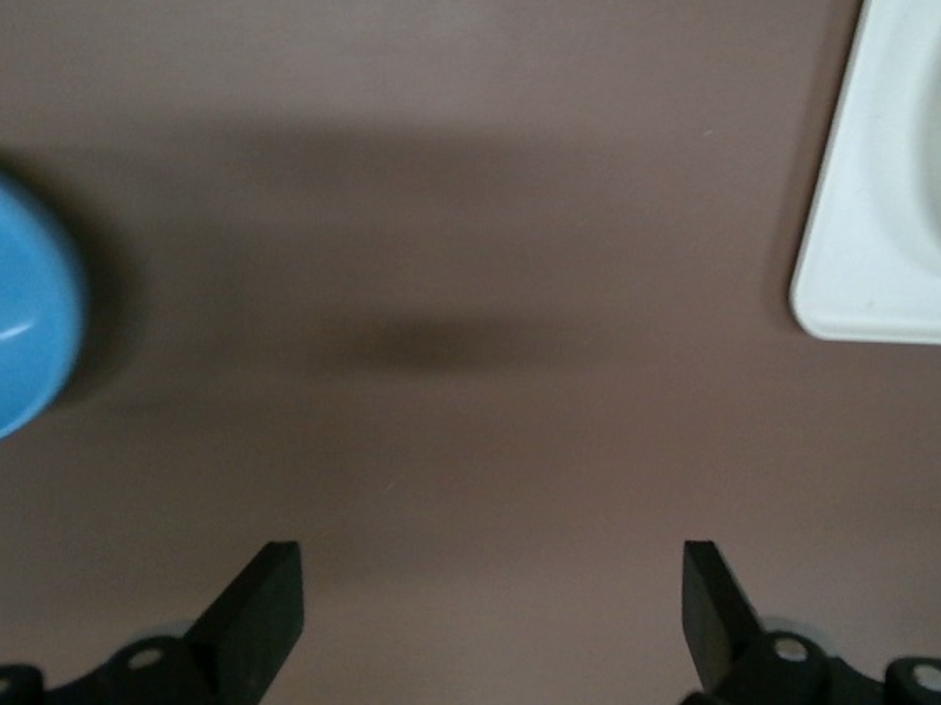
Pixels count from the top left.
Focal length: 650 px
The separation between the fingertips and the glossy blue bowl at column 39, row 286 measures 25.8 centimeters.
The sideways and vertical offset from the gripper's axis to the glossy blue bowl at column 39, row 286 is 21.4 centimeters to the left and 6.1 centimeters up.
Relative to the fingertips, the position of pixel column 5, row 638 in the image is lower.
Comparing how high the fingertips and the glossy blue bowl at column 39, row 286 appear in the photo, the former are lower.
